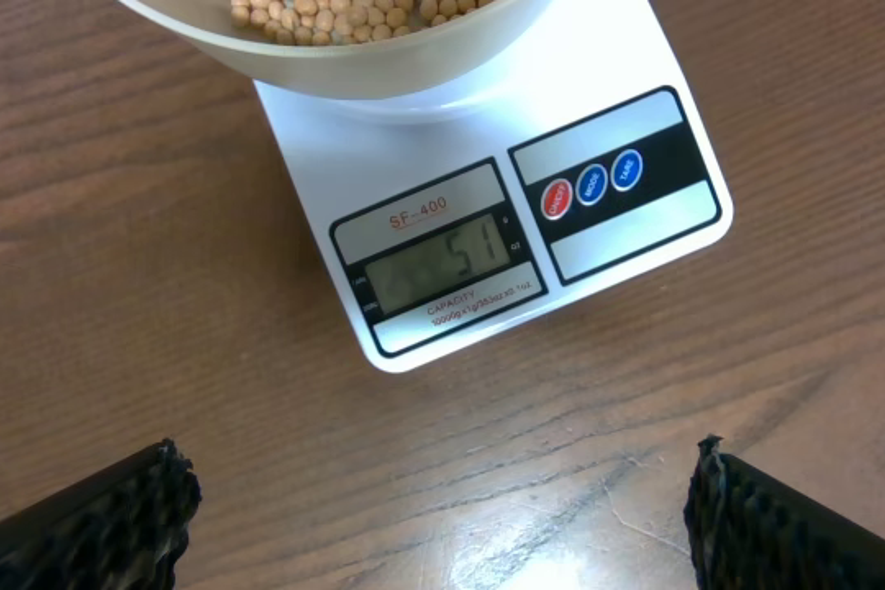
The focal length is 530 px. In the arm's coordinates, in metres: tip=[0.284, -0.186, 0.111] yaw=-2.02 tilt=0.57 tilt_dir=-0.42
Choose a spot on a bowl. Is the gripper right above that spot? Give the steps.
Bowl: at (399, 66)
Where the gripper would land: (447, 412)
Error right in the image ≈ -0.012 m
Error up in the image ≈ 0.094 m
Image right, in the arm's axes = (cos(yaw), sin(yaw)) = (cos(-2.02), sin(-2.02)) = (-0.434, -0.901)
Image up, in the arm's axes = (-sin(yaw), cos(yaw)) = (0.901, -0.434)
Move = error right × image right + error up × image up = -0.012 × (-0.434, -0.901) + 0.094 × (0.901, -0.434) = (0.090, -0.030) m
Goal = tip + move = (0.284, -0.186) + (0.090, -0.030) = (0.374, -0.216) m
Length of the move = √(0.090² + (-0.030)²) = 0.095 m
Lined up (within 0.02 m)? 0.095 ≥ 0.02, so no
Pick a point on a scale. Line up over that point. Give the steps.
Scale: at (508, 187)
Where the gripper would land: (447, 412)
Error right in the image ≈ 0.022 m
Error up in the image ≈ 0.085 m
Image right, in the arm's axes = (cos(yaw), sin(yaw)) = (cos(-2.02), sin(-2.02)) = (-0.434, -0.901)
Image up, in the arm's axes = (-sin(yaw), cos(yaw)) = (0.901, -0.434)
Move = error right × image right + error up × image up = 0.022 × (-0.434, -0.901) + 0.085 × (0.901, -0.434) = (0.067, -0.057) m
Goal = tip + move = (0.284, -0.186) + (0.067, -0.057) = (0.351, -0.243) m
Length of the move = √(0.067² + (-0.057)²) = 0.088 m
Lined up before the move (within 0.02 m)? 0.088 ≥ 0.02, so no
